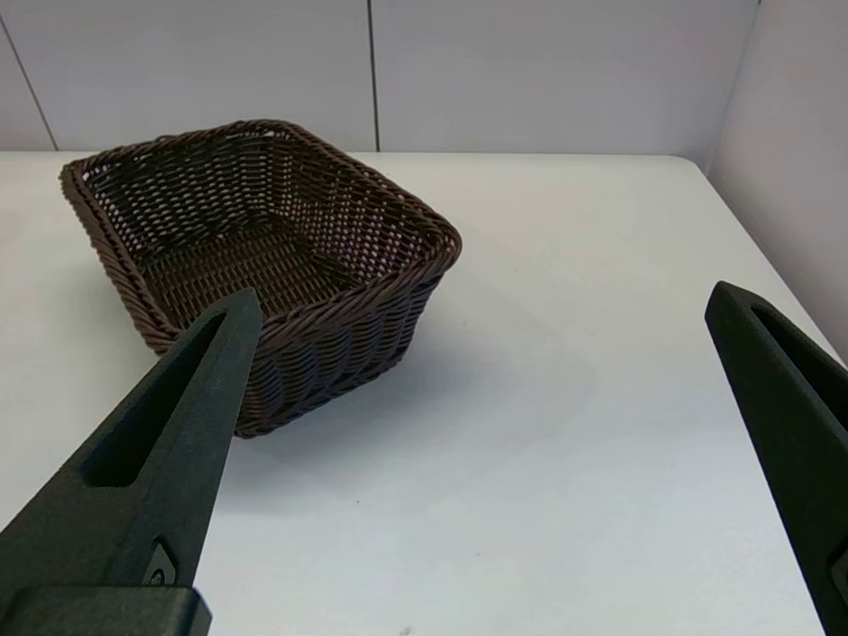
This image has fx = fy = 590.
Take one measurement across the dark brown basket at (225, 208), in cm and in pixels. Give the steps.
Actual span: about 20.3 cm
Edges: (133, 318), (389, 181)
Span in the image = sqrt((389 - 133)^2 + (318 - 181)^2) = 290 px
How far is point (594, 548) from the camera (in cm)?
31.9
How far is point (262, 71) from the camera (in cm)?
66.0
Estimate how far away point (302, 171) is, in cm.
52.0
